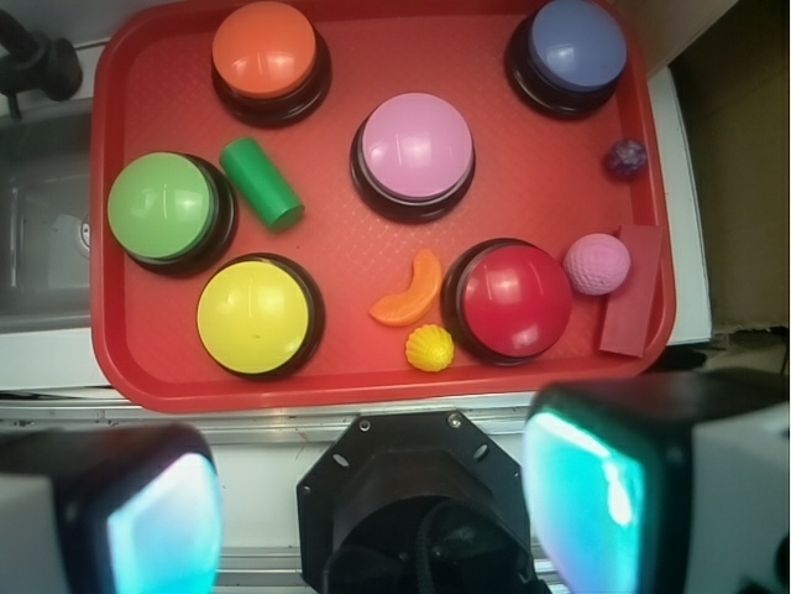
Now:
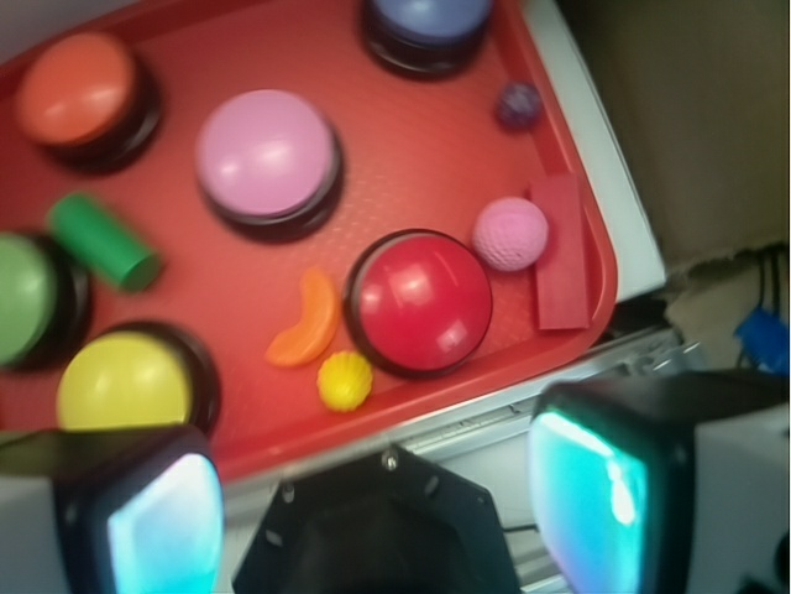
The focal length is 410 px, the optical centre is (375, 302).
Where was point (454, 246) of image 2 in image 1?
[548, 262]
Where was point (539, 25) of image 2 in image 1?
[656, 96]
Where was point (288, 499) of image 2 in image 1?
[364, 429]
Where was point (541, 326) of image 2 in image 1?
[601, 346]
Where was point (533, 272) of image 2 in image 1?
[604, 301]
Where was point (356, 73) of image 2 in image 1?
[497, 97]
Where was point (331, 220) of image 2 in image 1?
[450, 215]
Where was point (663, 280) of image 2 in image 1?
[708, 336]
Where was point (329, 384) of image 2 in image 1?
[417, 347]
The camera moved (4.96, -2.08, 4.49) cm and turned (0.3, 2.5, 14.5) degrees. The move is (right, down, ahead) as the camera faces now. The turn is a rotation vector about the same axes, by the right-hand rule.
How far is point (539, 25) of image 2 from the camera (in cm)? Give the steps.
In image 1: (656, 96)
Lens distortion: too large to triangulate
Depth ~ 26.8 cm
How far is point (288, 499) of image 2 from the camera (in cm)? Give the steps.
In image 1: (364, 429)
Lens distortion: small
Corrected for the turn = (364, 429) rotated by (-0.3, -2.5, -14.5) degrees = (379, 432)
Parallax in x = 379 - 288 = 91 px
Pixels from centre = 379 - 375 = 4 px
Depth = (focal length * move right - pixels from centre * move ahead) / parallax = (410 * 4.96 - 4 * 4.49) / 91 = (2033.6 - 17.96) / 91 = 2015.64 / 91 = 22.1 cm
